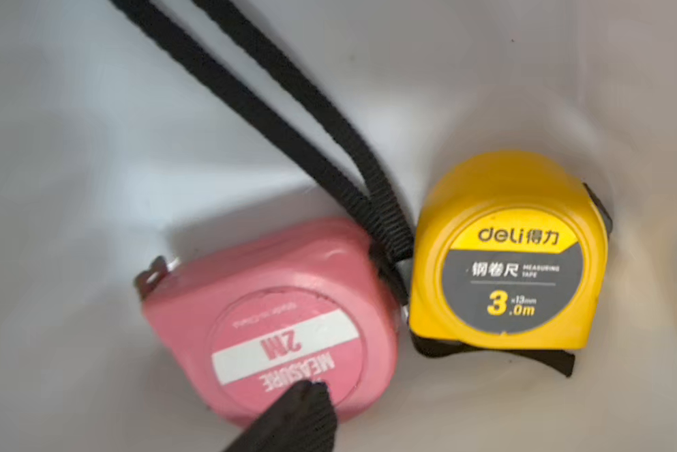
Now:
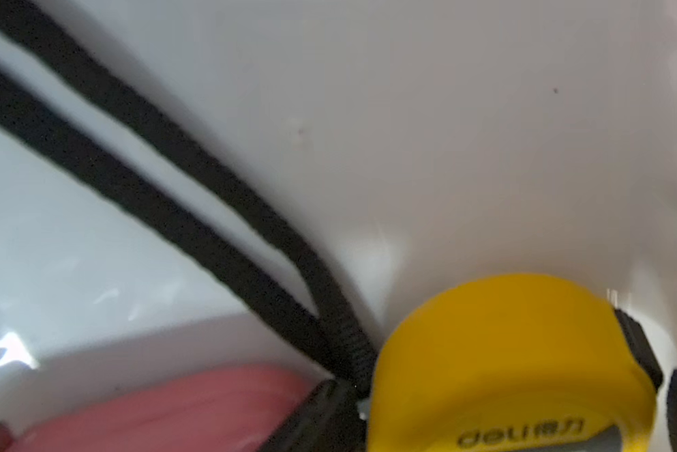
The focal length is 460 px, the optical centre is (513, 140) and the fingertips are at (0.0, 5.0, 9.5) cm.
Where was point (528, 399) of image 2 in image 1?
[524, 211]
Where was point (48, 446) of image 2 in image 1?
[191, 271]
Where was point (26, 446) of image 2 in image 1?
[176, 274]
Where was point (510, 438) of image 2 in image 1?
[511, 239]
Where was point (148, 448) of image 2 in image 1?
[260, 262]
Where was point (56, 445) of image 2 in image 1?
[197, 270]
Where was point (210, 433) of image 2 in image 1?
[303, 250]
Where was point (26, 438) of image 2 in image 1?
[175, 272]
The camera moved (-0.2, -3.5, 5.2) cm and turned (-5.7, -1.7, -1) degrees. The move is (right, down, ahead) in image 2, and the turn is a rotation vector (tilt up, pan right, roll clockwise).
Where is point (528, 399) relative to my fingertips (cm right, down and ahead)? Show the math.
Match in image 1: (524, 211)
Lens distortion: small
With the camera's turn undone = (524, 211) rotated by (5.7, 1.7, 1) degrees = (537, 165)
Shift in y = 165 - 399 = -234 px
Pixels from centre = 165 - 140 = 25 px
Depth = (focal length * move down - pixels from centre * move ahead) / shift = (460 * (-3.5) - 25 * 5.2) / (-234) = (-1610 - 130) / (-234) = -1740 / (-234) = 7.4 cm
Right of the camera ≈ 0.2 cm
Down from the camera ≈ 3.9 cm
From the fingertips = (right, down, depth) - fingertips = (0.2, 3.9, 7.4) - (0.0, 5.0, 9.5) = (0.2, -1.1, -2.1) cm
Is that point where the fingertips would close? no
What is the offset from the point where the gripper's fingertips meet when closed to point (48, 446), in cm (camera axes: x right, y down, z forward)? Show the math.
Match in image 1: (191, 271)
Lens distortion: small
With the camera's turn undone = (191, 271) rotated by (5.7, 1.7, 1) degrees = (216, 215)
Shift in y = 215 - 446 = -231 px
Pixels from centre = 215 - 140 = 75 px
Depth = (focal length * move down - pixels from centre * move ahead) / shift = (460 * (-3.5) - 75 * 5.2) / (-231) = (-1610 - 390) / (-231) = -2000 / (-231) = 8.7 cm
Right of the camera ≈ -8.8 cm
Down from the camera ≈ 5.4 cm
From the fingertips = (right, down, depth) - fingertips = (-8.8, 5.4, 8.7) - (0.0, 5.0, 9.5) = (-8.8, 0.4, -0.8) cm
Is that point where the fingertips would close? no
